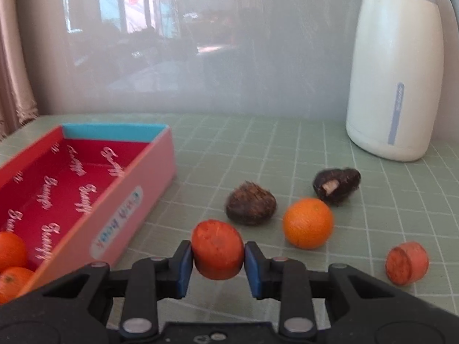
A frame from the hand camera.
**If I drag the white thermos jug straight toward the tangerine seen at 308,222, which way does it move in the image, left or right?**
left

**In the picture, if the orange carrot chunk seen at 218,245 slid a little to the left, would the sideways gap between the orange carrot chunk and the tangerine seen at 308,222 widen?**
yes

**To crop this photo so the white thermos jug stays in but the orange carrot chunk is cut off, which side should I trim from, left or right?**
left

**If the camera were focused on the orange carrot chunk, would switching to the tangerine seen at 308,222 mean focusing farther away?**
yes

